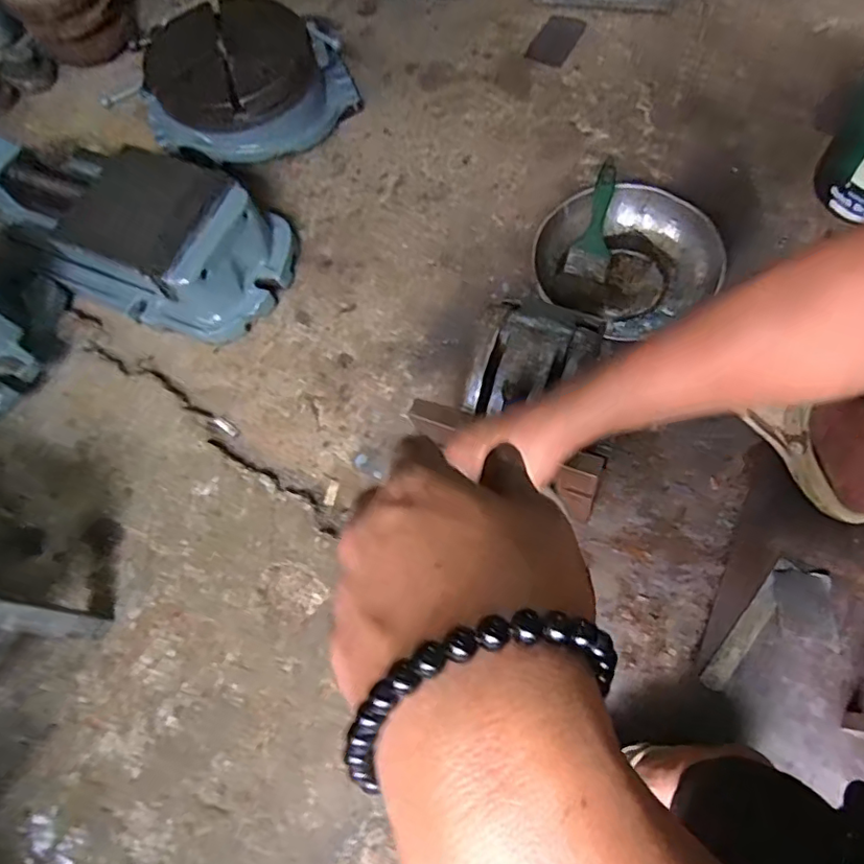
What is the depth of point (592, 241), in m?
0.796
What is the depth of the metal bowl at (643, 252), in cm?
80.6
